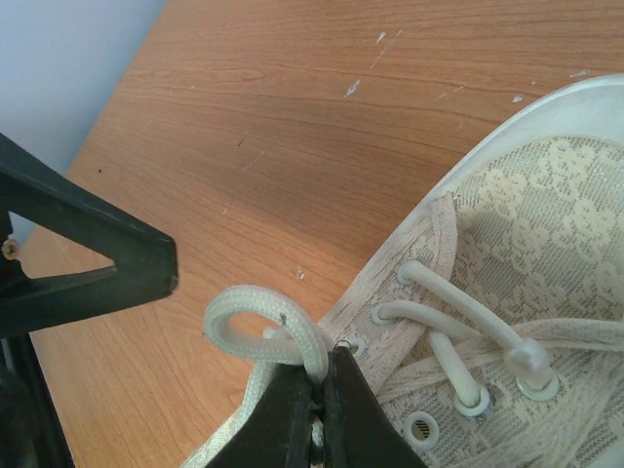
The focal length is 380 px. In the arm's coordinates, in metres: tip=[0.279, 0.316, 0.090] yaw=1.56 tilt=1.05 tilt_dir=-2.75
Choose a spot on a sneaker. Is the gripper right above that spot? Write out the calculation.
Sneaker: at (482, 326)
Spot straight below the gripper: (316, 368)
Offset right in the picture ≈ 0.035 m
Offset up in the picture ≈ 0.011 m
Picture right, in the arm's axes = (cos(yaw), sin(yaw)) = (cos(1.56), sin(1.56)) = (0.011, 1.000)
Picture up, in the arm's axes = (-sin(yaw), cos(yaw)) = (-1.000, 0.011)
Move = offset right * picture right + offset up * picture up = 0.035 * (0.011, 1.000) + 0.011 * (-1.000, 0.011) = (-0.011, 0.035) m
Target = tip + move = (0.279, 0.316) + (-0.011, 0.035) = (0.268, 0.351) m
Length of the move = sqrt((-0.011)^2 + 0.035^2) = 0.037 m
Lined up (within 0.02 m)? 0.037 >= 0.02, so no
